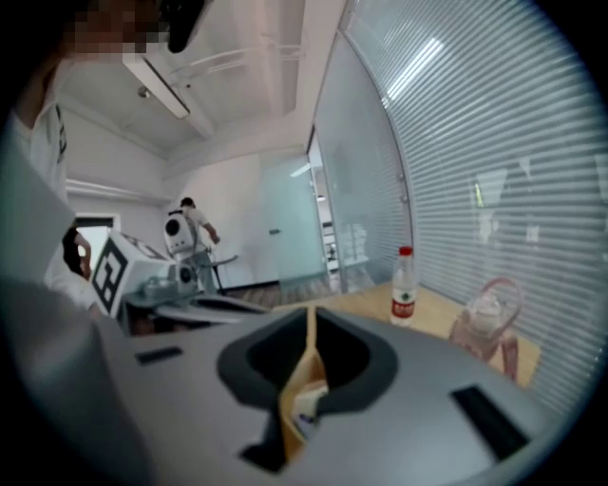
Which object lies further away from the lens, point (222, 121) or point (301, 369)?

point (222, 121)

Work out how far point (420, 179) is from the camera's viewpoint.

0.44 m

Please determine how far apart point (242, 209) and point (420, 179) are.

2.39 m

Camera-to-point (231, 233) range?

2.27 m

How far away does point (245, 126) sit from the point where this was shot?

2.33 m

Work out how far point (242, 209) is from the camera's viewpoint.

2.27 m

